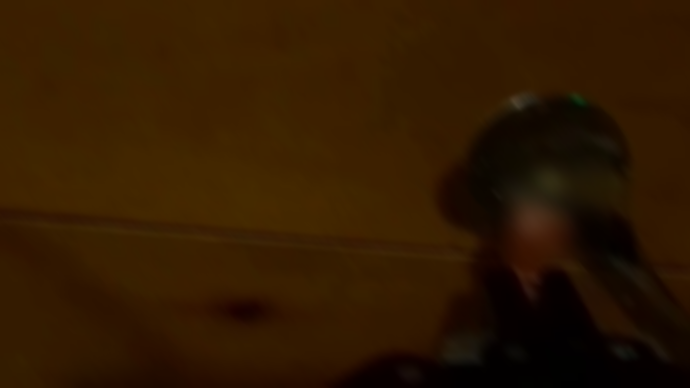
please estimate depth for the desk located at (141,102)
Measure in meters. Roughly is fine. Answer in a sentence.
The estimated depth of the desk located at (141,102) from the camera is 0.17 meters.
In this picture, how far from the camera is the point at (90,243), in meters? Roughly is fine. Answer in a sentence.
In camera coordinates, the point at (90,243) has a depth of 0.19 meters.
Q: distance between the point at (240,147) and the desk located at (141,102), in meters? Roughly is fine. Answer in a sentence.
A string stretched from the point at (240,147) to the desk located at (141,102) would measure 0.02 meters.
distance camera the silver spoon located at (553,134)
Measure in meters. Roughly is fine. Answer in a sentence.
The silver spoon located at (553,134) appears at a camera distance of 0.17 meters.
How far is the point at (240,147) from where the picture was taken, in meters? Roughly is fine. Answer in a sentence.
The point at (240,147) lies at roughly 0.17 meters from the camera.
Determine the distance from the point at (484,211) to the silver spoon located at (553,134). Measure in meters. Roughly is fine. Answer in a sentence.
The 3D distance between the point at (484,211) and the silver spoon located at (553,134) comes to 0.03 meters.
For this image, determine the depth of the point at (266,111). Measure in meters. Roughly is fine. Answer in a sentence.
The picture puts the point at (266,111) at a depth of 0.17 meters.
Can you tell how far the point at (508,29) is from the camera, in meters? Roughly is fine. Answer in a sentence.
From the look of it, the point at (508,29) is 0.16 meters from the camera.
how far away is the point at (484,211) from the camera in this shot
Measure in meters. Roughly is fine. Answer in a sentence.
The picture puts the point at (484,211) at a depth of 0.18 meters.
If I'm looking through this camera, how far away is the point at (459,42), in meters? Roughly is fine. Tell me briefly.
The point at (459,42) sits 0.16 meters from the camera.
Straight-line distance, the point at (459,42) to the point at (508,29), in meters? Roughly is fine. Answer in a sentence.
The distance from the point at (459,42) to the point at (508,29) is 0.01 meters.
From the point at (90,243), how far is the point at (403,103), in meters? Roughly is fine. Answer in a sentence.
A straight line from the point at (90,243) to the point at (403,103) would be 0.08 meters long.
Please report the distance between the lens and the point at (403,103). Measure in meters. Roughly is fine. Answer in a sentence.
The estimated depth of the point at (403,103) from the camera is 0.17 meters.
